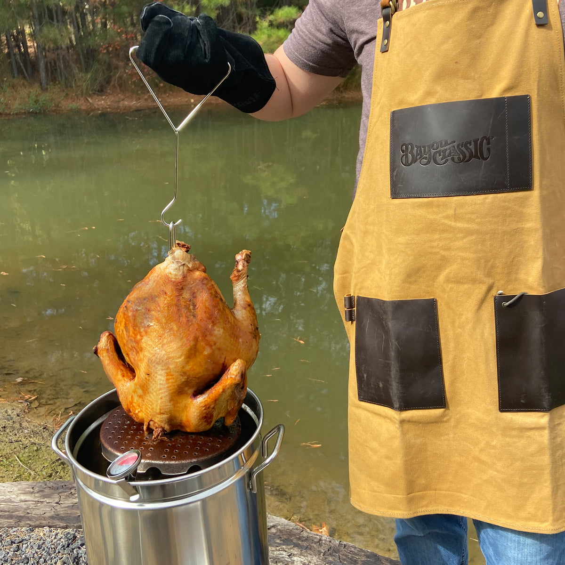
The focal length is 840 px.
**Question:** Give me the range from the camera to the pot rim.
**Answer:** Roughly 4.3 feet

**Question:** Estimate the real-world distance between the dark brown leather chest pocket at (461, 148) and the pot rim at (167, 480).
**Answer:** Roughly 2.2 feet

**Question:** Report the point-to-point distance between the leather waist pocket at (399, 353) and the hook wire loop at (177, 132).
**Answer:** Roughly 1.6 feet

